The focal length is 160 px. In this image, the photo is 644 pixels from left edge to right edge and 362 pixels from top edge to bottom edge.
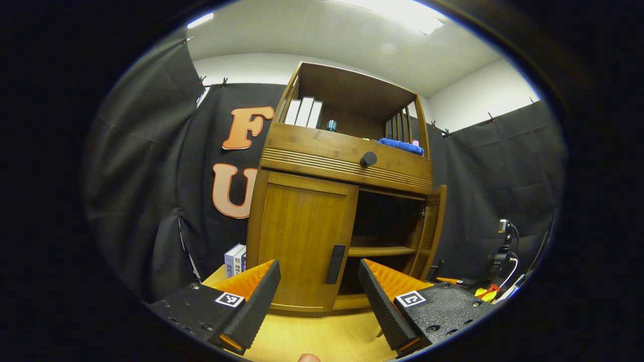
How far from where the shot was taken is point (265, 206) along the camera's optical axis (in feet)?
1.251

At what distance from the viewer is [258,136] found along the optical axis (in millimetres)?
798

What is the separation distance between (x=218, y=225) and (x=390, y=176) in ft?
2.973

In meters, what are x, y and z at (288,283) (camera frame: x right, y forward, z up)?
(-0.094, 0.370, -0.323)

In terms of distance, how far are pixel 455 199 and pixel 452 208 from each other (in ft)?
0.265

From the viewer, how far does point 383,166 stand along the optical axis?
1.438 ft

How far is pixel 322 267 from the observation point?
15.26 inches

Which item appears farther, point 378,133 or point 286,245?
point 378,133

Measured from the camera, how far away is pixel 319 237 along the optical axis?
397 millimetres

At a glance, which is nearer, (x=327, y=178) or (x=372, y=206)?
(x=327, y=178)

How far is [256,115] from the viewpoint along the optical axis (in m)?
0.815

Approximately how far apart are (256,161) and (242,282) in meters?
0.780

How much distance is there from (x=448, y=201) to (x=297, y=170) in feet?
3.772

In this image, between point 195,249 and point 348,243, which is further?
point 195,249

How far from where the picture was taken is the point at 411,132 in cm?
62.2

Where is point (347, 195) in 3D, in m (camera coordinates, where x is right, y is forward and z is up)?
(0.068, 0.418, -0.037)

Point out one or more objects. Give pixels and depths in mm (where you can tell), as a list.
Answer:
- pale wooden table (322, 337)
- round dark knob (368, 159): 397 mm

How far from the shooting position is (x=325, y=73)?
59.0 cm
